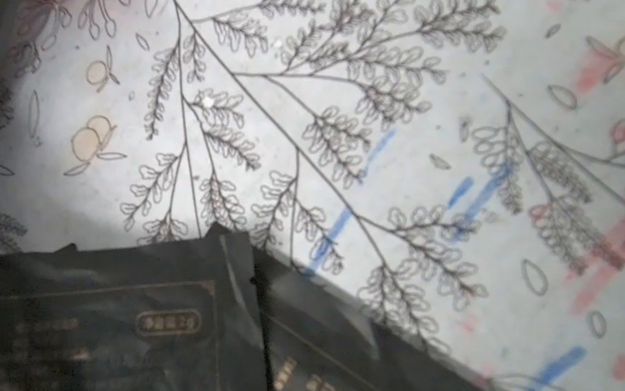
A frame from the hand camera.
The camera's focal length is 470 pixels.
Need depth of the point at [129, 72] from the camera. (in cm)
Approx. 13.2 centimetres.
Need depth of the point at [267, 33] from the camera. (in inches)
Approx. 5.1 inches.
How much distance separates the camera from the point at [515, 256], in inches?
Approx. 4.3 inches.
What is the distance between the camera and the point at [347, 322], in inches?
Approx. 4.1 inches.
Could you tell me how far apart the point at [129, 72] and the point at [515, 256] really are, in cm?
Approx. 10.7 centimetres.
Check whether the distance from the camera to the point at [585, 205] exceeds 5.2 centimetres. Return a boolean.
True
